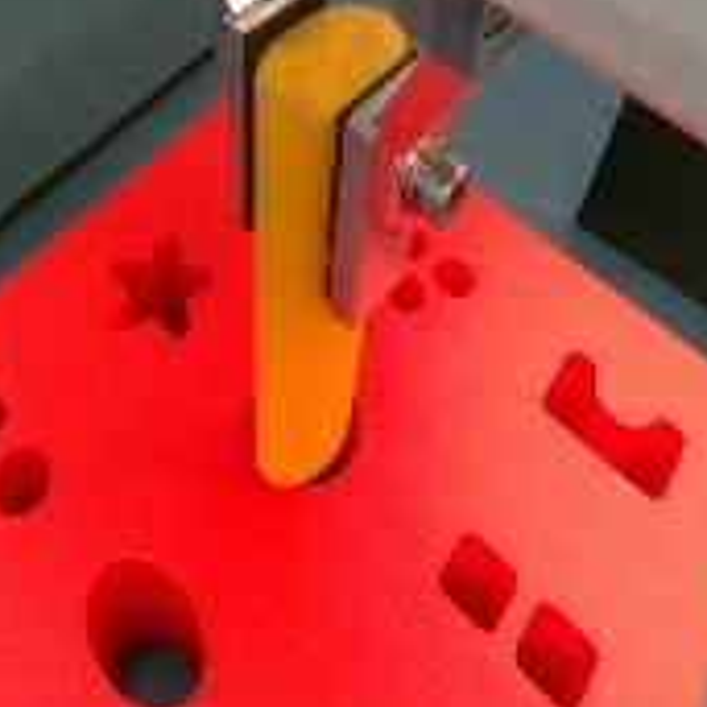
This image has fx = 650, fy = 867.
> Pixel (427,547) to pixel (179,477), how far, in mm? Use a full sentence.
The distance from pixel (427,547) to pixel (179,477) is 75 millimetres.
> Which one is less deep in the scene, pixel (696,514) or pixel (258,667)? Use a full sentence.
Of pixel (696,514) and pixel (258,667), the camera is closer to pixel (258,667).
> Say the depth of pixel (398,473). Answer in mm. Use a full sentence.
The distance between the lens and pixel (398,473) is 202 millimetres.
> How far away does pixel (514,634) sit from the point where this was shot, in mm? Use a full sentence.
Relative to the camera, pixel (514,634) sits at a depth of 183 millimetres.
> which is nearer, pixel (179,477) or pixel (200,10)
Use a full sentence.
Of pixel (179,477) and pixel (200,10), nearest the camera position is pixel (179,477).
> Please determine how far apart pixel (200,10) and pixel (258,667) are. Answer in mm. Use a full sentence.
The 3D distance between pixel (200,10) and pixel (258,667) comes to 295 millimetres.
> what's the real distance pixel (514,634) to pixel (696,514)
Answer in mm. Use a full sentence.
The vector from pixel (514,634) to pixel (696,514) has a length of 70 millimetres.
> camera to pixel (427,547) distance pls
Answer in mm. Use a full sentence.
Seen from the camera, pixel (427,547) lies at a depth of 192 millimetres.
